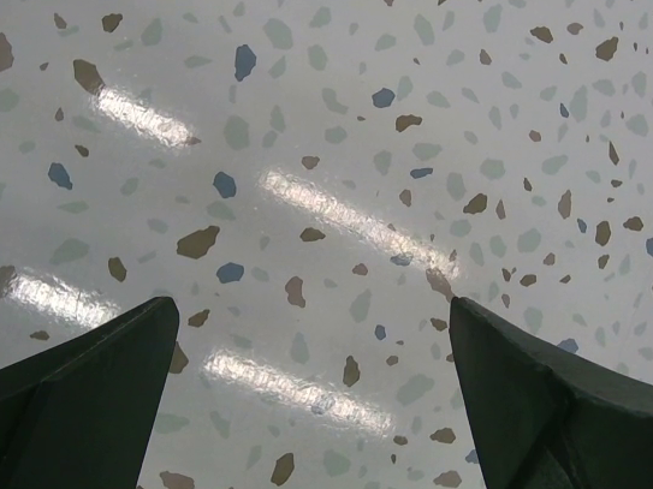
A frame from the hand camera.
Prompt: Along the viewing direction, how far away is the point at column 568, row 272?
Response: Around 33.7 cm

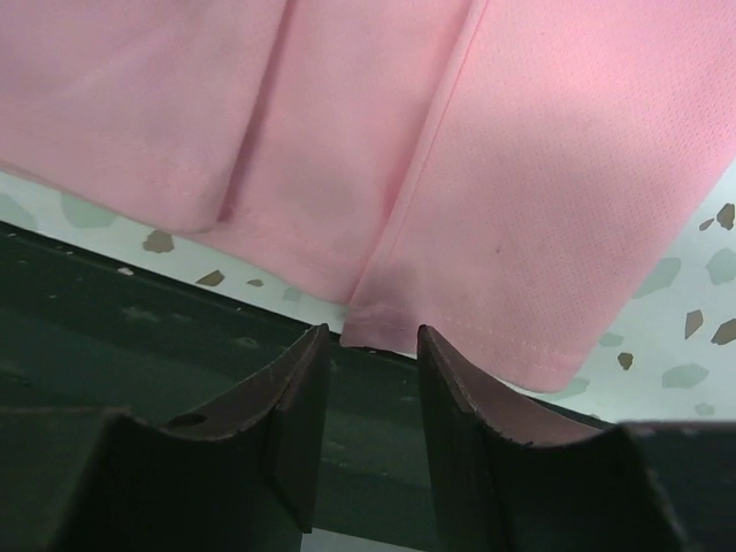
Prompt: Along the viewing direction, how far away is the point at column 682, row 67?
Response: Around 12.4 cm

